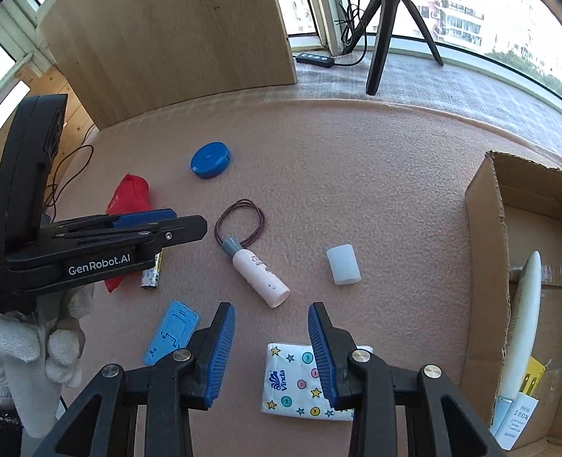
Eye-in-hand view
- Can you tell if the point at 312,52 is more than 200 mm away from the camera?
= yes
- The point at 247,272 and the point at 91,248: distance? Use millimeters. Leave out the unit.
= 124
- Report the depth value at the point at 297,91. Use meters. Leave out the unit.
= 0.313
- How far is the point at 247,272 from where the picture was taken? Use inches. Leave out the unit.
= 7.6
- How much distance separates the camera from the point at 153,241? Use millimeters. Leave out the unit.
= 123
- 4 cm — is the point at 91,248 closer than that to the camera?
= no
